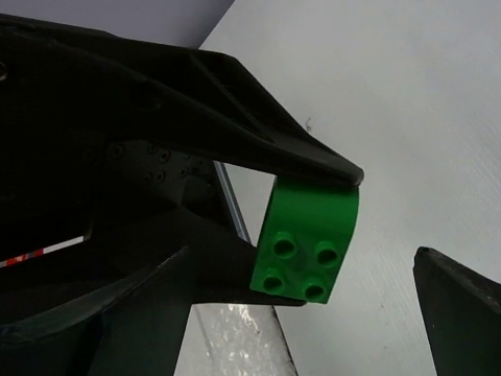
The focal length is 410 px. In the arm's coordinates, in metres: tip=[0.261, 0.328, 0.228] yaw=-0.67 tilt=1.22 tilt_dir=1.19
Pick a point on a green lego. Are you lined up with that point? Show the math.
Green lego: at (307, 236)
Going straight down, the gripper lands at: (303, 255)
Gap right in the image: about 0.004 m
Gap up in the image: about 0.006 m
Image right, in the arm's axes = (cos(yaw), sin(yaw)) = (cos(-0.67), sin(-0.67)) = (0.784, -0.621)
Image up, in the arm's axes = (-sin(yaw), cos(yaw)) = (0.621, 0.784)
Move = gap right * image right + gap up * image up = 0.004 * (0.784, -0.621) + 0.006 * (0.621, 0.784) = (0.007, 0.002) m
Goal = tip + move = (0.261, 0.328) + (0.007, 0.002) = (0.268, 0.330) m
Length of the move = sqrt(0.007^2 + 0.002^2) = 0.007 m
Lined up (within 0.02 m)? 0.007 < 0.02, so yes
